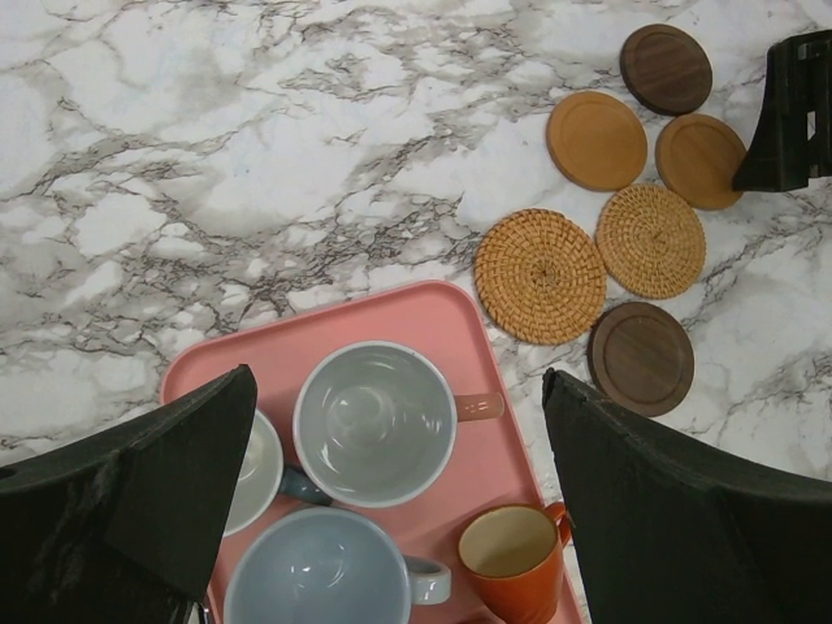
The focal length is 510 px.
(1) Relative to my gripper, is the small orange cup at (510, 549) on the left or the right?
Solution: right
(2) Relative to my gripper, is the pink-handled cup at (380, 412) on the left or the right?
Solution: left
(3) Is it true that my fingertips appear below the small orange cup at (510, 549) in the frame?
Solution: no
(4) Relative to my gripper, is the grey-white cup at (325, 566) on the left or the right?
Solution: left
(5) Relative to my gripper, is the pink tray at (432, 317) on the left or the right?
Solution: right
